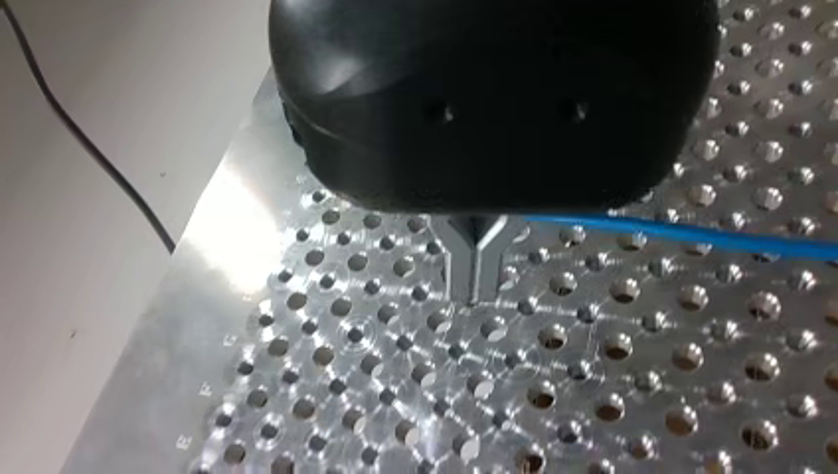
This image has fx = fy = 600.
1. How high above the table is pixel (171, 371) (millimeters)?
0 mm
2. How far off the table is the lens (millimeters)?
190 mm
